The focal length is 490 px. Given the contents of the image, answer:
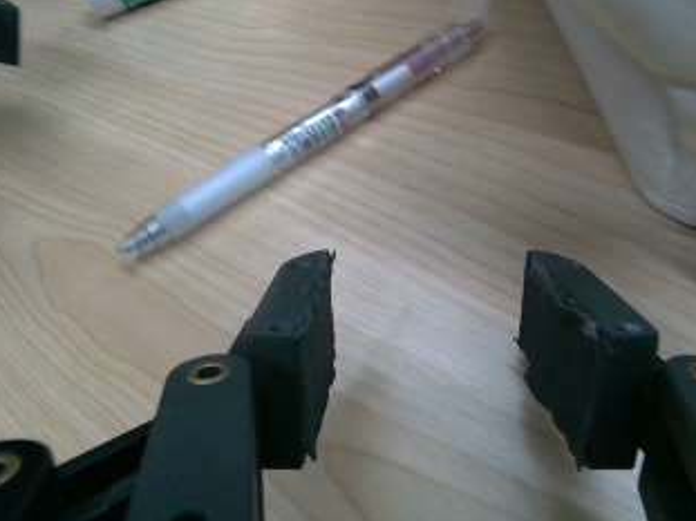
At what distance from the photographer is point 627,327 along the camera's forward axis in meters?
0.065

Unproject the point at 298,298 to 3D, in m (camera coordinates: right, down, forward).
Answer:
(-0.008, 0.006, 0.079)

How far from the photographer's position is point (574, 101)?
15.2cm

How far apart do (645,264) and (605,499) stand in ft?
0.187

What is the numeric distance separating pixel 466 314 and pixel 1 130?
8.59 inches

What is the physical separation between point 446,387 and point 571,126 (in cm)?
9.3

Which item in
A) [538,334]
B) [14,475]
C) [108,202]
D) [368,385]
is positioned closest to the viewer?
[14,475]

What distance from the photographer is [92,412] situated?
13.0cm

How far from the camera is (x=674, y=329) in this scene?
104 millimetres

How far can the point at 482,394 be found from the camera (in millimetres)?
108

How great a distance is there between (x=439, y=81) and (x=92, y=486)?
15.8cm

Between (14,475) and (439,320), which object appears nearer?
(14,475)

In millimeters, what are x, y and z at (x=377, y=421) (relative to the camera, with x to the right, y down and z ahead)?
(7, 37, 110)

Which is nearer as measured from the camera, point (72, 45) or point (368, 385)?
point (368, 385)

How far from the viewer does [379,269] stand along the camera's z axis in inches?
5.25

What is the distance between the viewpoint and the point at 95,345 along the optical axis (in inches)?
5.60

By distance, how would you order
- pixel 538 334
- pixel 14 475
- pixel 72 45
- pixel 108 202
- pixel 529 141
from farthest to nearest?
pixel 72 45
pixel 108 202
pixel 529 141
pixel 538 334
pixel 14 475

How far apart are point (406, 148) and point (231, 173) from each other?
2.23 inches

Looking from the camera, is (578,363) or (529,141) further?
(529,141)

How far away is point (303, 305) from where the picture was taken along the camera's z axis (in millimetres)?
77

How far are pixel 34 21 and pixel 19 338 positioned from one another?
0.716 ft

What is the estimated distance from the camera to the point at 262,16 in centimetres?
22.9

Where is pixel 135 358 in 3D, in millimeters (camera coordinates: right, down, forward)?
(-57, 27, 136)
